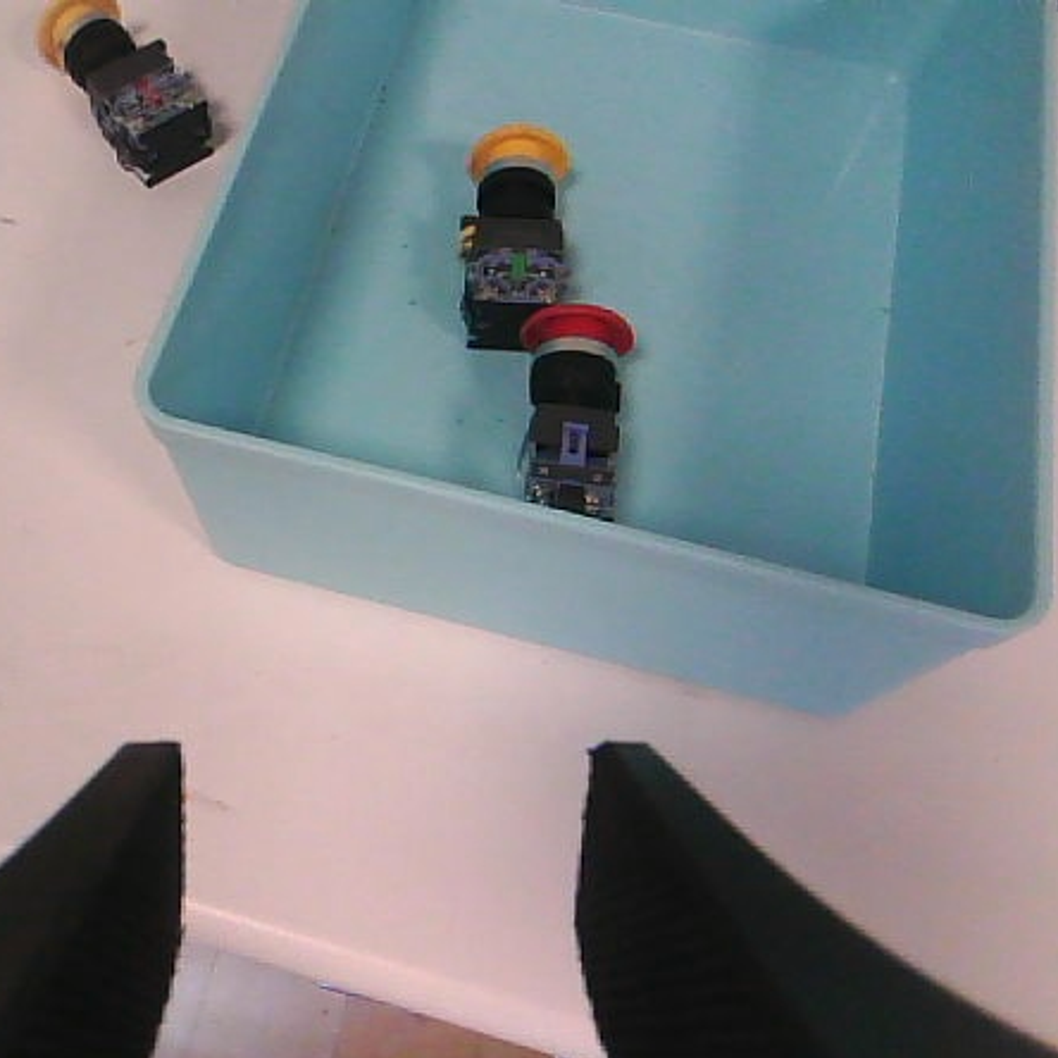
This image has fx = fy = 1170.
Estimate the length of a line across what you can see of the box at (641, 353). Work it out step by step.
Physical span ≈ 24.5 cm
Endpoints: (154, 349), (1047, 357)
Span in the image = √((1047 - 154)² + (357 - 349)²) = 893 px
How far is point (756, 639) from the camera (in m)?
0.337
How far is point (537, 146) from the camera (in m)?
0.439
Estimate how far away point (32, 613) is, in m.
0.392
